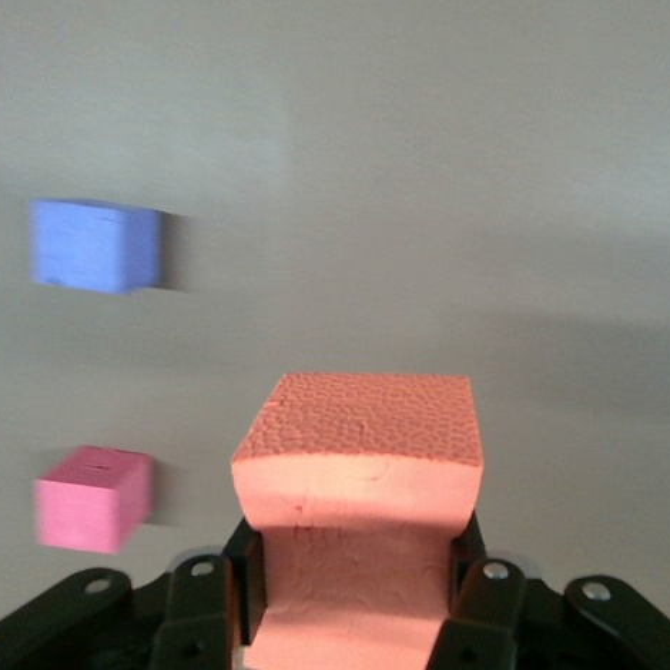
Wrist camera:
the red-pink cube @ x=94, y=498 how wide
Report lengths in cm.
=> 9.7 centimetres
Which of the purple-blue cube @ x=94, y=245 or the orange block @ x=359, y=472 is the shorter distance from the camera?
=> the orange block
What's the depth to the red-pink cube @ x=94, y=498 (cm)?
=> 42.8 centimetres
